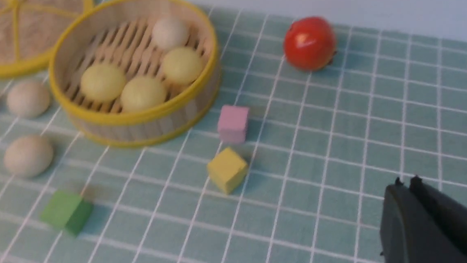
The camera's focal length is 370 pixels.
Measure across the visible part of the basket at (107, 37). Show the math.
True size ≈ 21.5 cm
Opposite edges: (49, 82), (218, 60)
Size in the image = √((218 - 49)² + (82 - 60)²) = 170 px
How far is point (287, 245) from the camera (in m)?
0.425
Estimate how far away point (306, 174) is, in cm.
47.6
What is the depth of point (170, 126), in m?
0.481
